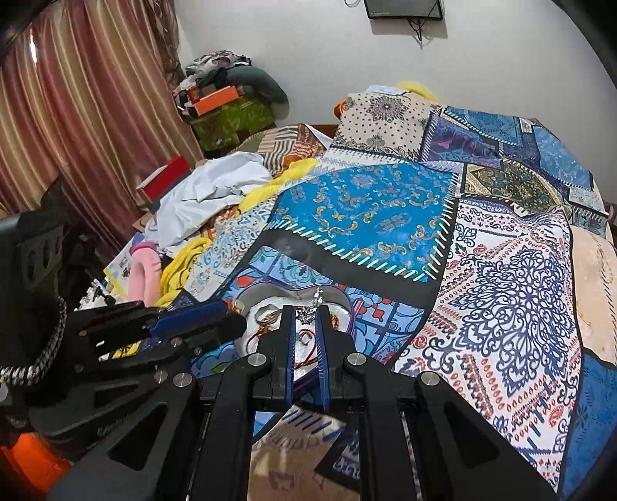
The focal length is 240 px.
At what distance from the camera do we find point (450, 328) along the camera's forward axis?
136mm

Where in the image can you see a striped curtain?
[77,96]

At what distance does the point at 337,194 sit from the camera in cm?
30.3

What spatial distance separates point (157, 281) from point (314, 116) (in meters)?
1.492

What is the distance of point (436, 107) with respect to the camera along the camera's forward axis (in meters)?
0.476

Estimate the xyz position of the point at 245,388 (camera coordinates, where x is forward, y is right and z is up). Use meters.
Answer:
(0.064, -0.017, -0.041)

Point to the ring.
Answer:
[237, 307]

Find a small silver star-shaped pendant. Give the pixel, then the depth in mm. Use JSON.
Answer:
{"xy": [306, 315], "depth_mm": 187}

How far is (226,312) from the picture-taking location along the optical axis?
0.475 feet

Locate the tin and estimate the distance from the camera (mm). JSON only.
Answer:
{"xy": [253, 296], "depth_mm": 206}

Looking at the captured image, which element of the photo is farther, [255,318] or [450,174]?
[450,174]

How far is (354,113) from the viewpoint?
52.5cm

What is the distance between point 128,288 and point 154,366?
0.696 metres

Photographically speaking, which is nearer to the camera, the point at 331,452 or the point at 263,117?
the point at 331,452

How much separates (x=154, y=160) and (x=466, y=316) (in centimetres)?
188.9

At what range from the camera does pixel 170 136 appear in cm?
140.4

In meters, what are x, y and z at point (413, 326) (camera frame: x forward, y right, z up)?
(0.175, 0.093, -0.059)

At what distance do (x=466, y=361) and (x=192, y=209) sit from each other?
29.27 inches

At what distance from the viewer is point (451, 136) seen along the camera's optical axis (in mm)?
445

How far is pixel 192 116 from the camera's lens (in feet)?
4.307

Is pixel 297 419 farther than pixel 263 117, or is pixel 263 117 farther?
pixel 263 117
